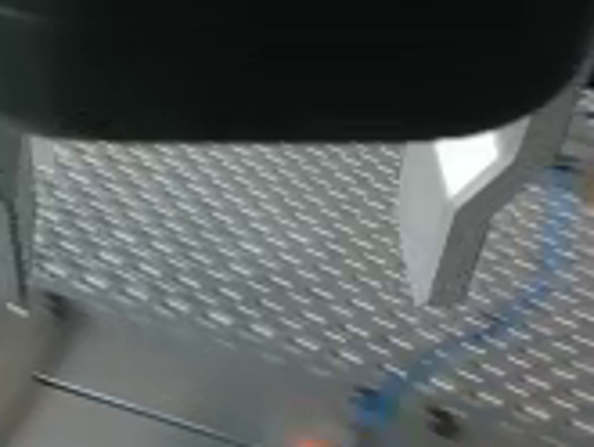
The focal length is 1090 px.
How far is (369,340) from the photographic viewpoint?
500 mm

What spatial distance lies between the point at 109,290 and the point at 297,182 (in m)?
0.148

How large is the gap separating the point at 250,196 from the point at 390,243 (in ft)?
0.251

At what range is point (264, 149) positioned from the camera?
0.624m

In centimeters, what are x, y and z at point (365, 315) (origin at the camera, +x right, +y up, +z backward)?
(3.1, -4.2, -51.5)

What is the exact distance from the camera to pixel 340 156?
63.5 centimetres

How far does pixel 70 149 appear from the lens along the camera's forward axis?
58.4cm

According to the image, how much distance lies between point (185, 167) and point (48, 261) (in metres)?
0.118

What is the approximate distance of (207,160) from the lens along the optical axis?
0.602m

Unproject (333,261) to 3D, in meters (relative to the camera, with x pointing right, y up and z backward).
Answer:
(0.017, -0.019, -0.547)

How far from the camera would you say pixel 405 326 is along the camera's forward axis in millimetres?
514

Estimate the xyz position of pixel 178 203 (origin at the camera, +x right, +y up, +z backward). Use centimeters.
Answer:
(-6.1, 1.0, -56.3)

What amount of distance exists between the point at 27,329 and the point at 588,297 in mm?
278

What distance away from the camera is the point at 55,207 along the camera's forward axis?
1.762 feet

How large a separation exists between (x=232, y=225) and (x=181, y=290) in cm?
6.5

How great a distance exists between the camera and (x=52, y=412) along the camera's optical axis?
0.421m

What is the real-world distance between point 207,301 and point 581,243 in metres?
0.216

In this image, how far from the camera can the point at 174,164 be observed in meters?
0.594
